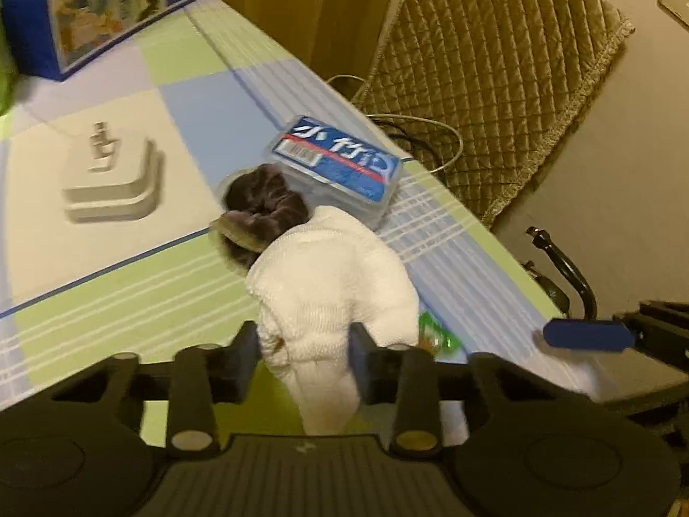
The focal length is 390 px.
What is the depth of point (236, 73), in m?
0.348
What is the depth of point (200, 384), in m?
0.080
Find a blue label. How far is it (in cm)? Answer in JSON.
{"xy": [345, 160], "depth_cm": 24.4}
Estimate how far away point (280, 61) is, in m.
0.375
